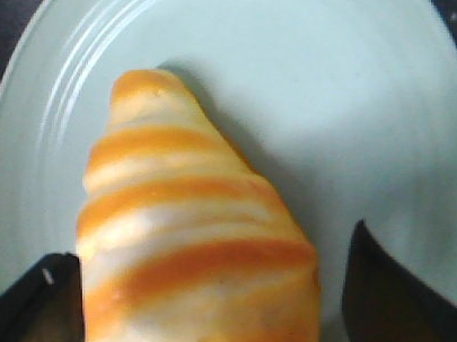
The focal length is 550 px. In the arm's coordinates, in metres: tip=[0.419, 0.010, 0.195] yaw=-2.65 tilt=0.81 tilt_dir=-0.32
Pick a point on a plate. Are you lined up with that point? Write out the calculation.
Plate: pixel (308, 43)
Where the gripper would land if lowered straight down: (277, 282)
Gap right in the image ≈ -0.006 m (measured parallel to the ground, though from here the point appears right of the landing spot)
Gap up in the image ≈ 0.076 m
Image right, in the arm's axes = (cos(yaw), sin(yaw)) = (cos(-2.65), sin(-2.65)) = (-0.882, -0.472)
Image up, in the arm's axes = (-sin(yaw), cos(yaw)) = (0.472, -0.882)
Move = gap right * image right + gap up * image up = -0.006 * (-0.882, -0.472) + 0.076 * (0.472, -0.882) = (0.041, -0.064) m
Goal = tip + move = (0.419, 0.010) + (0.041, -0.064) = (0.460, -0.054) m
Distance to move = sqrt(0.041^2 + (-0.064)^2) = 0.076 m
Lined up (within 0.02 m)? 0.076 >= 0.02, so no
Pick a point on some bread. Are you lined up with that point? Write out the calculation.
Bread: pixel (200, 289)
Where the gripper would land if lowered straight down: (277, 282)
Gap right in the image ≈ -0.014 m
Gap up in the image ≈ -0.001 m
Image right, in the arm's axes = (cos(yaw), sin(yaw)) = (cos(-2.65), sin(-2.65)) = (-0.882, -0.472)
Image up, in the arm's axes = (-sin(yaw), cos(yaw)) = (0.472, -0.882)
Move = gap right * image right + gap up * image up = -0.014 * (-0.882, -0.472) + (-0.001) * (0.472, -0.882) = (0.012, 0.007) m
Goal = tip + move = (0.419, 0.010) + (0.012, 0.007) = (0.431, 0.017) m
Distance to move = sqrt(0.012^2 + 0.007^2) = 0.014 m
Lined up (within 0.02 m)? 0.014 < 0.02, so yes
